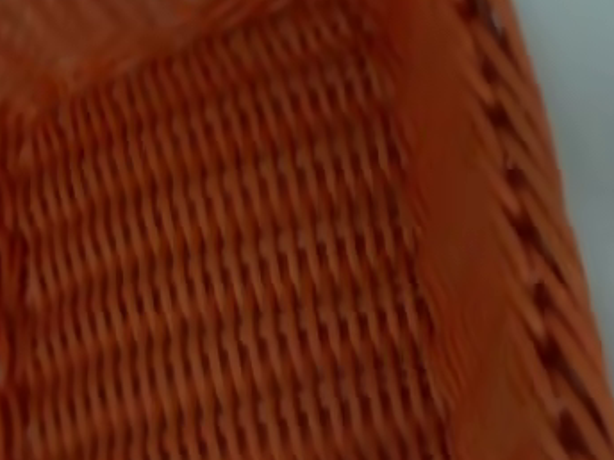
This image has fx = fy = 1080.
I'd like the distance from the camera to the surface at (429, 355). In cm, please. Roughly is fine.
29cm

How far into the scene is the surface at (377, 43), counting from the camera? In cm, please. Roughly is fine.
33cm

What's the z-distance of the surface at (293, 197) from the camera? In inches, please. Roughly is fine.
13in

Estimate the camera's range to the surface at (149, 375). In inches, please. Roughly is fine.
13in

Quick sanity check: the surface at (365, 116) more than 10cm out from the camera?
Yes

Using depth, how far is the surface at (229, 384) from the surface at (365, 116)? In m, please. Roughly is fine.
0.09m

